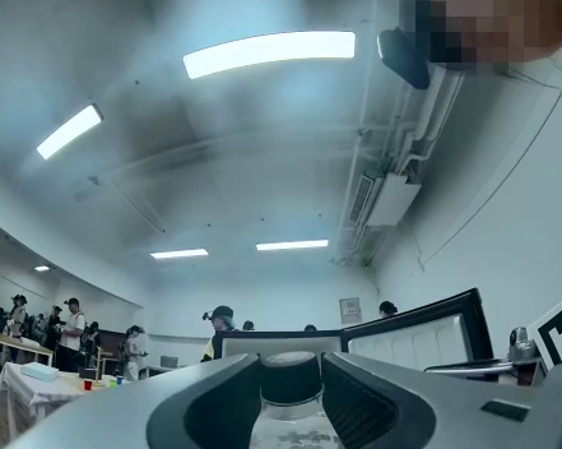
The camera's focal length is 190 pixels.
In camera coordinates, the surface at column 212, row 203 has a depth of 3.37m.
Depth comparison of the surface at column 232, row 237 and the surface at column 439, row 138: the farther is the surface at column 232, row 237.
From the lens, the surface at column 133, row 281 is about 4.06m away.
